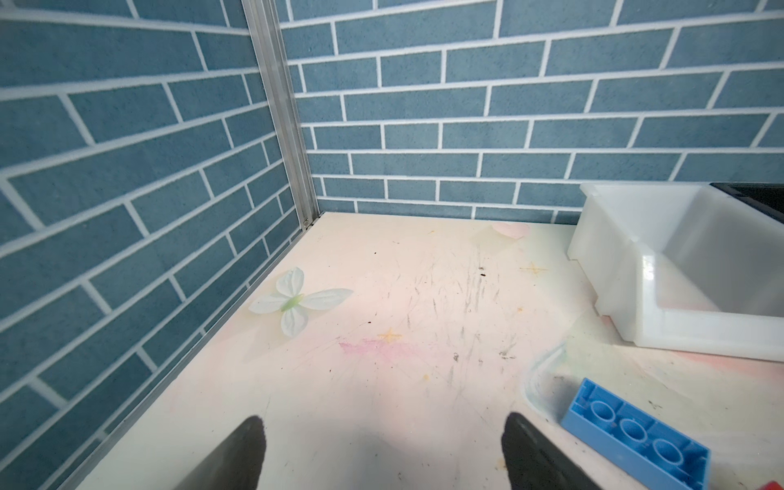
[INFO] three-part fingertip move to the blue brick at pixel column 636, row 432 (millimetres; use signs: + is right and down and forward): +164, +84, +49
